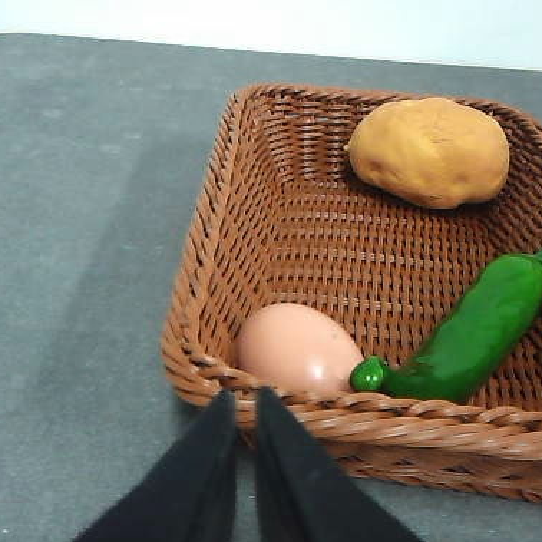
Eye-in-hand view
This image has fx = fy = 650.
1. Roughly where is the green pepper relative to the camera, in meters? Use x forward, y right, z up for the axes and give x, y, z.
0.263, 0.087, -0.040
